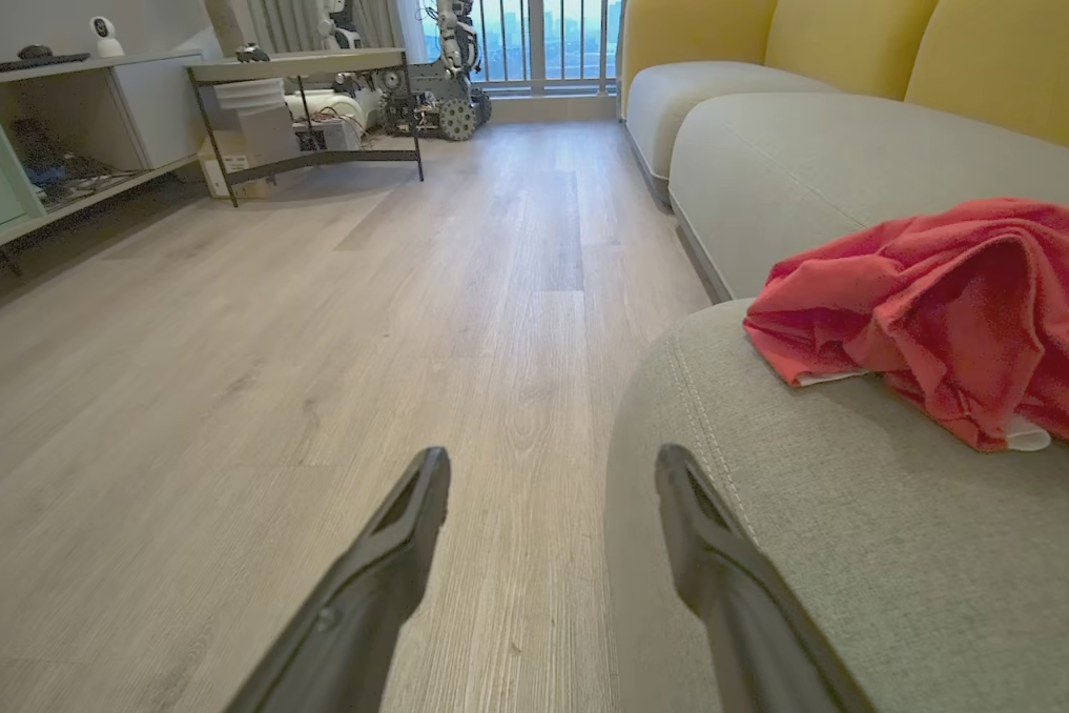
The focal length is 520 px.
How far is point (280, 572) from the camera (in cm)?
63.1
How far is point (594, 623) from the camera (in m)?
0.564
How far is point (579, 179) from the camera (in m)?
2.078
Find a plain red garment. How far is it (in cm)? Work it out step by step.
Position in the image: (991, 305)
Edge pixels: (975, 448), (1017, 199)
Size in pixels = sqrt((1017 - 975)^2 + (448 - 199)^2) = 253 px
Real size ≈ 10.8 cm
Depth = focal length * real size / size in pixels = 520 * 10.8 / 253 = 22.2 cm
